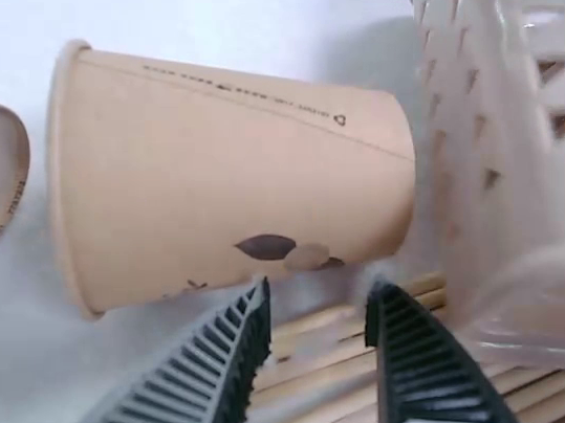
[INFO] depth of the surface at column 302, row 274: 0.158 metres
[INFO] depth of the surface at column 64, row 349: 0.147 metres
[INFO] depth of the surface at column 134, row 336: 0.149 metres
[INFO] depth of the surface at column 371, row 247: 0.124 metres
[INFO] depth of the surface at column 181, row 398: 0.089 metres
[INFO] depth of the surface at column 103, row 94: 0.103 metres
